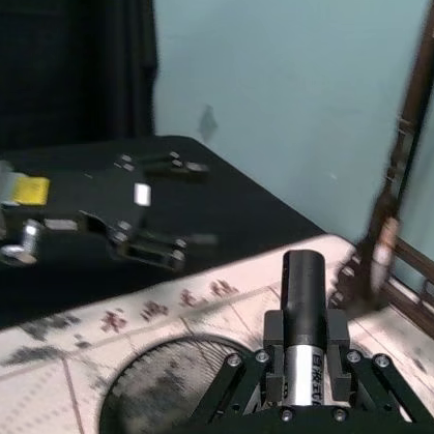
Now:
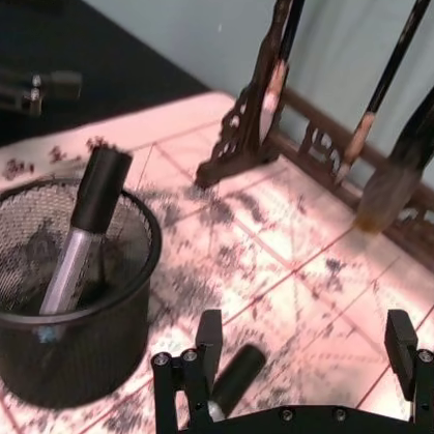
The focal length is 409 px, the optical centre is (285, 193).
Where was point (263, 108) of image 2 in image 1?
[376, 259]
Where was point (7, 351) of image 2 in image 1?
out of view
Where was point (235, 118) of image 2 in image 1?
[350, 269]
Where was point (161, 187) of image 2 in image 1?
hidden
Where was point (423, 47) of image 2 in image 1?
out of view
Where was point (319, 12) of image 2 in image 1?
[428, 165]
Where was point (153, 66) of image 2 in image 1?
[272, 212]
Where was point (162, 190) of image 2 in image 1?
hidden
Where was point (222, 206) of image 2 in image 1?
hidden
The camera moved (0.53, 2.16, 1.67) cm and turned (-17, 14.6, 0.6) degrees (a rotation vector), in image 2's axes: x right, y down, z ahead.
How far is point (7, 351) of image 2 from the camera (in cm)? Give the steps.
Same point in image 1: out of view, so can't triangulate
Depth ≈ 18.1 cm
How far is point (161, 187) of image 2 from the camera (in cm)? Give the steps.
Same point in image 1: hidden, so can't triangulate
Depth ≈ 36.2 cm
